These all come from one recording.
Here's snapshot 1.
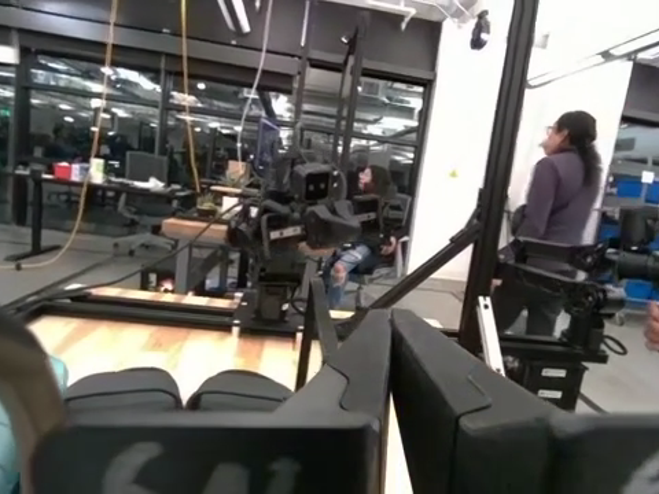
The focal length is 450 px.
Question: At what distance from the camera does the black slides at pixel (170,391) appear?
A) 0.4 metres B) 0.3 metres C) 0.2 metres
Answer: A

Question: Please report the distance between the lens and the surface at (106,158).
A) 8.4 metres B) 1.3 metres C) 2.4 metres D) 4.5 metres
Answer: D

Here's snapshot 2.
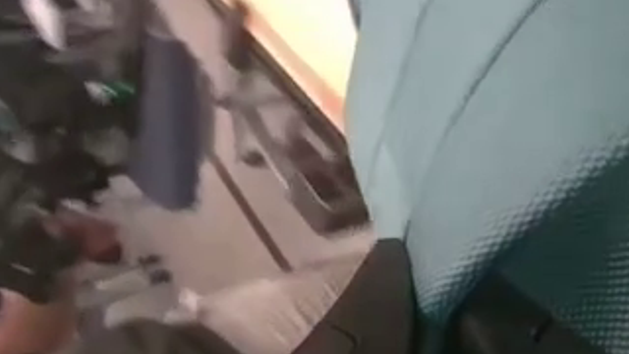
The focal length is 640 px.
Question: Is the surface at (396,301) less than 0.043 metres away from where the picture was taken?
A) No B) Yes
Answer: A

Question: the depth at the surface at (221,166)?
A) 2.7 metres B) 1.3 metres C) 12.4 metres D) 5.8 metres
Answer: A

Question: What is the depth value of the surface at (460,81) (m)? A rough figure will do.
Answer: 0.1 metres

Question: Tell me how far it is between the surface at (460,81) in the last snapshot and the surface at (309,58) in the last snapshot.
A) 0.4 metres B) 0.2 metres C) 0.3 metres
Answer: A

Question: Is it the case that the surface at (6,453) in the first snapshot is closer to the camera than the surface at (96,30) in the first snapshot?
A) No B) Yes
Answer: B

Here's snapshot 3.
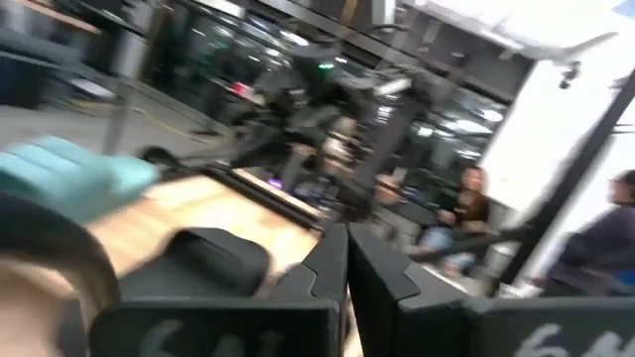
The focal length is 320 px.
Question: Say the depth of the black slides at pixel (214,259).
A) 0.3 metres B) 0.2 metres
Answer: A

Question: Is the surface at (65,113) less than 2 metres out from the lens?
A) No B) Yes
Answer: A

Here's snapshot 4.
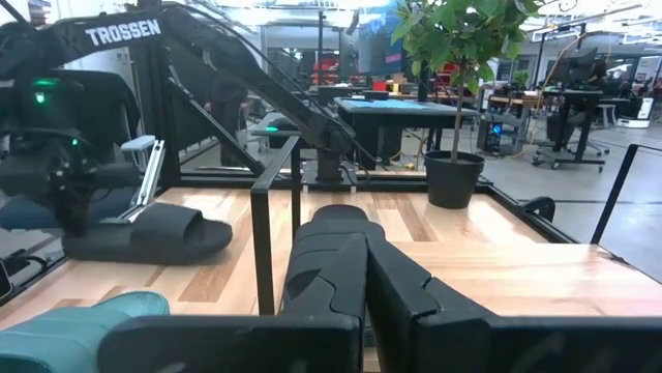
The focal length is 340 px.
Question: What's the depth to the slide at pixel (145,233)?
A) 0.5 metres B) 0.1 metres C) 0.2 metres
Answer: A

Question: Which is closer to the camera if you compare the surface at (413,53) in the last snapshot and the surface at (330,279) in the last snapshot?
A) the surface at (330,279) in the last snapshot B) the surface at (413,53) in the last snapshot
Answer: A

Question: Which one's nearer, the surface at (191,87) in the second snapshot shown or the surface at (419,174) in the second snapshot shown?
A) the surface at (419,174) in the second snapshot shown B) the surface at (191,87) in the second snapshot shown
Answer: A

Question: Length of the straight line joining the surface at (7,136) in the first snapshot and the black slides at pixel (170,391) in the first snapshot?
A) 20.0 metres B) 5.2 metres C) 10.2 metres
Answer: B

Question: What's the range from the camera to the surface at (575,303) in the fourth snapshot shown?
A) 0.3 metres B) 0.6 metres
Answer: A

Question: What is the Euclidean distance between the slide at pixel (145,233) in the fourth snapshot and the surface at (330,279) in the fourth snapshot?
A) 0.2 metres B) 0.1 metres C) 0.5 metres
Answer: C

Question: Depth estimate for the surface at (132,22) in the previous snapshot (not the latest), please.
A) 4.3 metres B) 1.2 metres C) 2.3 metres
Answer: A

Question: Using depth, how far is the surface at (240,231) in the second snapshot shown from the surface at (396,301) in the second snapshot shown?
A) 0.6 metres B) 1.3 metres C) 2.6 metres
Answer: C

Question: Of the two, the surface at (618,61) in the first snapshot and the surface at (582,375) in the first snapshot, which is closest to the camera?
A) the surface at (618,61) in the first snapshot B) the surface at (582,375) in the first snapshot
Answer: B

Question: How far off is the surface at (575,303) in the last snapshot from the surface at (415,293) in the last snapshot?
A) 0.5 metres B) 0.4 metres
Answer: B

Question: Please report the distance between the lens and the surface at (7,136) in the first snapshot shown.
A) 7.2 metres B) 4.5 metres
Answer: B

